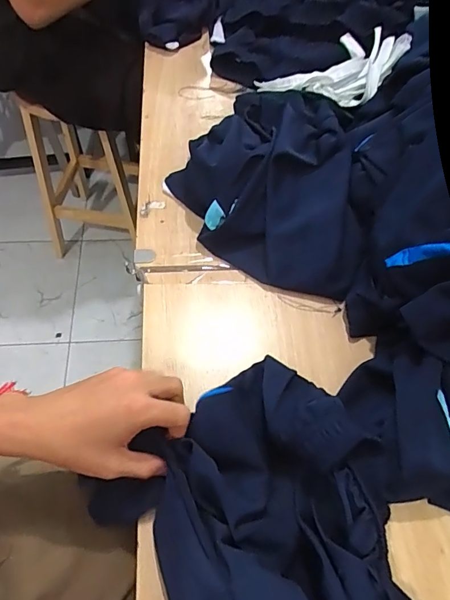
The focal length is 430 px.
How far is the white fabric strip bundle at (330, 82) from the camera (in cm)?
69.4
